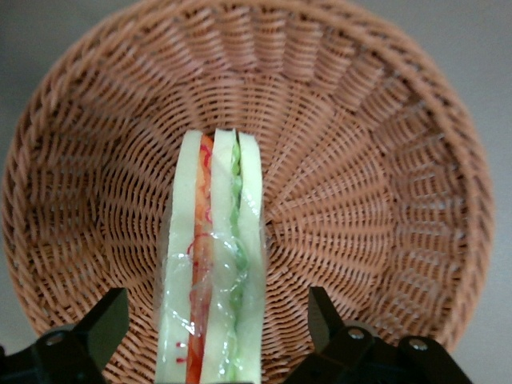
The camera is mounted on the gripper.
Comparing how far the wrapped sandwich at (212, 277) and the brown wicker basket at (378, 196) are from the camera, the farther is the brown wicker basket.
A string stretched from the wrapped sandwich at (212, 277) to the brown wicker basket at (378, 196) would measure 13.4 cm.
